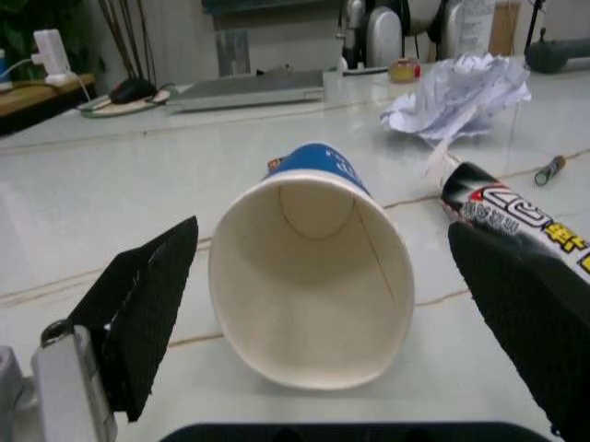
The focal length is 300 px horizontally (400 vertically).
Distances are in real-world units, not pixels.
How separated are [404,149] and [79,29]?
9.325 ft

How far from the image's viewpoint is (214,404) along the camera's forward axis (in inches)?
5.95

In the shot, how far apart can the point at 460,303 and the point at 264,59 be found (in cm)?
233.4

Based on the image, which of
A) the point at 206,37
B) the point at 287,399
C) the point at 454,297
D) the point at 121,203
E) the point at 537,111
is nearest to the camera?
the point at 287,399

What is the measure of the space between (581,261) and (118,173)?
0.446 meters

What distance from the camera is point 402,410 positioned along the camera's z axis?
140 millimetres

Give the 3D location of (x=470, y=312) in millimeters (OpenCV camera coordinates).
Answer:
(106, 40, 176)

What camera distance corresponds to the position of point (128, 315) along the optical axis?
74mm

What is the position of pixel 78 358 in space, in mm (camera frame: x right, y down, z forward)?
(-45, 21, 62)

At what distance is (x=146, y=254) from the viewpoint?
3.53 inches

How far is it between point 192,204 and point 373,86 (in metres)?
0.441

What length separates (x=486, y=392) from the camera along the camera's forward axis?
0.141 m

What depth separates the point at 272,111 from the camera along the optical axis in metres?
0.524

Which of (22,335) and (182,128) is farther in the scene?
(182,128)

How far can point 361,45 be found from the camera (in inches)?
34.09

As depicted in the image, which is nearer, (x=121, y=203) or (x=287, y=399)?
(x=287, y=399)

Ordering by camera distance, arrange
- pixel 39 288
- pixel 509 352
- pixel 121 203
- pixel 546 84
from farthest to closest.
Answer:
1. pixel 546 84
2. pixel 121 203
3. pixel 39 288
4. pixel 509 352

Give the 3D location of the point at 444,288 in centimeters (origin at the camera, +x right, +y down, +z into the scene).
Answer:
(9.9, 3.2, 19.2)

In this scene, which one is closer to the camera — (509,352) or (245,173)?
(509,352)

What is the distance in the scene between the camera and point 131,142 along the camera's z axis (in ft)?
1.564

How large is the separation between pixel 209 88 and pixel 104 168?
290 millimetres

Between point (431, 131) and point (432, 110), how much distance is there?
2.1cm

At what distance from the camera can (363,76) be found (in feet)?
2.179
